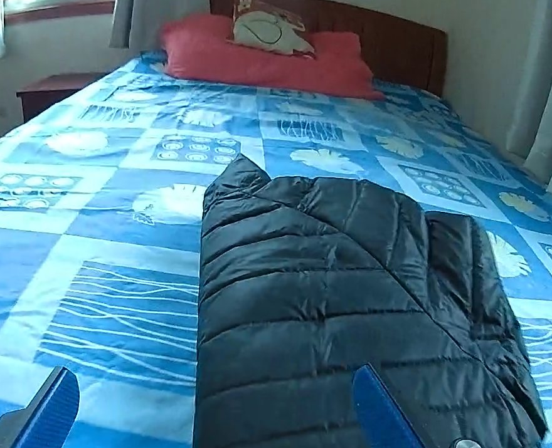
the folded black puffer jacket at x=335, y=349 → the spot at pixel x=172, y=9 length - 1776 mm
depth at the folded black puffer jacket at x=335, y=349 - 227 mm
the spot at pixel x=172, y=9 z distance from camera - 1549 mm
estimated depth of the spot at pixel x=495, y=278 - 304 mm
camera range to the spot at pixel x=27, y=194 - 485 mm
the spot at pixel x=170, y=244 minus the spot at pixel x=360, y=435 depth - 255 mm
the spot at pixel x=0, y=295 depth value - 308 mm
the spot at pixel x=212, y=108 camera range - 981 mm
